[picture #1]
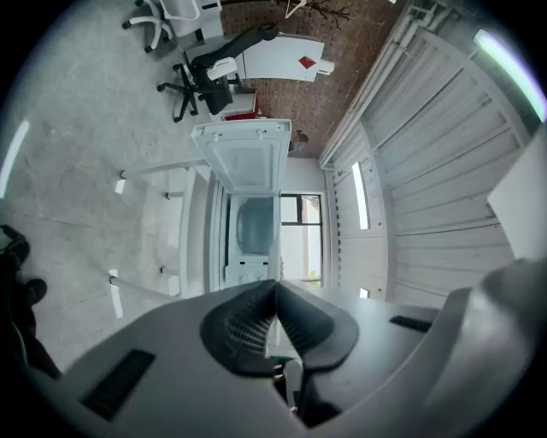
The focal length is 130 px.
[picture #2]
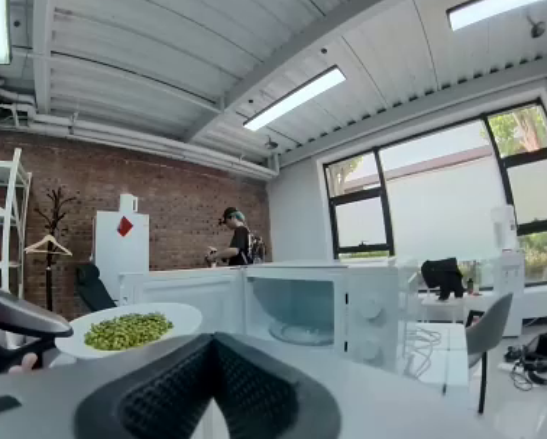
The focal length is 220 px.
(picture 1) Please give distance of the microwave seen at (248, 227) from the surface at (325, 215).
Estimated: 3.03 m.
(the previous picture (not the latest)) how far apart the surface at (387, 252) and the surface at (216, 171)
approx 2.03 m
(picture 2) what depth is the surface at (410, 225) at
Somewhere near 2.71 m.
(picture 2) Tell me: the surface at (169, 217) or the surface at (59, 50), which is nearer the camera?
the surface at (59, 50)
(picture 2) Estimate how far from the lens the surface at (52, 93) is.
The surface at (52, 93) sits about 1.33 m away.
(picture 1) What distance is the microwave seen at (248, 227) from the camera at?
The depth is 0.54 m.
